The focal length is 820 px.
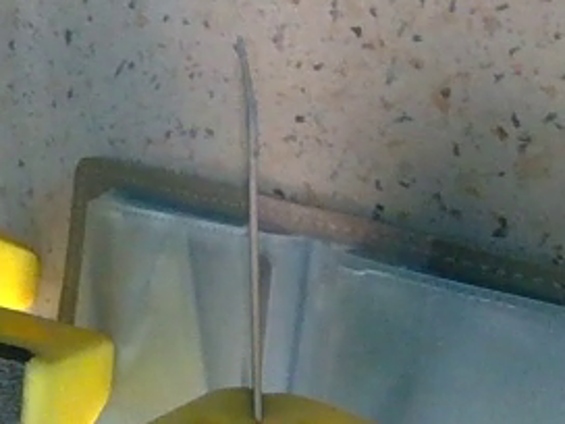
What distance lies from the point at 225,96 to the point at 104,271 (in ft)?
0.16

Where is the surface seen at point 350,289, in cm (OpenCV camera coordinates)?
(1.2, 1.4, 15.3)

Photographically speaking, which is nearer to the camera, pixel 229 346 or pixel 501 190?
pixel 501 190

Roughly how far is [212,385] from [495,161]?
0.07 metres

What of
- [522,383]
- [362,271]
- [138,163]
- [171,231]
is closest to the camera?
[522,383]

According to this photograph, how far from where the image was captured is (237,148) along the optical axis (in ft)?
0.58

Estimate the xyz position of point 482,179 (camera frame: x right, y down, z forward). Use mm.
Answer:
(34, -6, 141)

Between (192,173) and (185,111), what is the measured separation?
0.048ft

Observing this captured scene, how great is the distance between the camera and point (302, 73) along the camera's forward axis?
0.544ft

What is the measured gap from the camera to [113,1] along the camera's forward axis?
0.669ft

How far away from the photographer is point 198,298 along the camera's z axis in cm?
16.7

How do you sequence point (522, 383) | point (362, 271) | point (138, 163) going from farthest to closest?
1. point (138, 163)
2. point (362, 271)
3. point (522, 383)

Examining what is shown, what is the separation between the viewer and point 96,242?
0.611 ft

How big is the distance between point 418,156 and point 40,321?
0.08 metres

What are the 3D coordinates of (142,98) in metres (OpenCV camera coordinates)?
(-0.034, -0.028, 0.197)

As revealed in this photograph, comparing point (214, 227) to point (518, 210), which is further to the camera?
point (214, 227)

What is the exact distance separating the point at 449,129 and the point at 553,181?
0.02m

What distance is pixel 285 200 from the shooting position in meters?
0.17

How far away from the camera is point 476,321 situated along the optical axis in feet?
0.43

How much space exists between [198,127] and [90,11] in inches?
2.08

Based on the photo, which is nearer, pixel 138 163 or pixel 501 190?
pixel 501 190

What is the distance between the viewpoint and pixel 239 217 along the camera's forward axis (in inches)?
6.82

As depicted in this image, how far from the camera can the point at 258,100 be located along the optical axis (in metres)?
0.17
